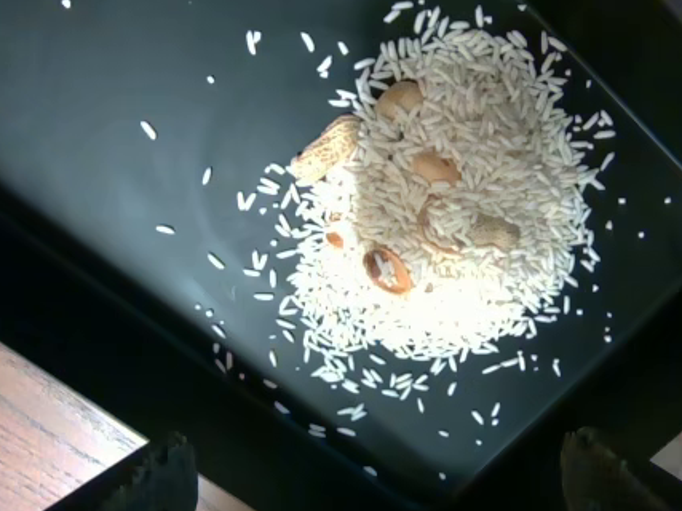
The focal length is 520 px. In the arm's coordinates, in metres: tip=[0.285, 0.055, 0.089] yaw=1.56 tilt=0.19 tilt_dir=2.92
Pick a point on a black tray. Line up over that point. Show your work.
Black tray: pixel (0, 118)
Spot straight below the gripper: (363, 297)
Offset right in the picture ≈ -0.121 m
Offset up in the picture ≈ 0.060 m
Picture right, in the arm's axes = (cos(yaw), sin(yaw)) = (cos(1.56), sin(1.56)) = (0.011, 1.000)
Picture up, in the arm's axes = (-sin(yaw), cos(yaw)) = (-1.000, 0.011)
Move = offset right × picture right + offset up × picture up = -0.121 × (0.011, 1.000) + 0.060 × (-1.000, 0.011) = (-0.061, -0.120) m
Target = tip + move = (0.285, 0.055) + (-0.061, -0.120) = (0.224, -0.065) m
Distance to move = √((-0.061)² + (-0.120)²) = 0.135 m
Lined up to begin with (within 0.02 m)? 0.135 ≥ 0.02, so no
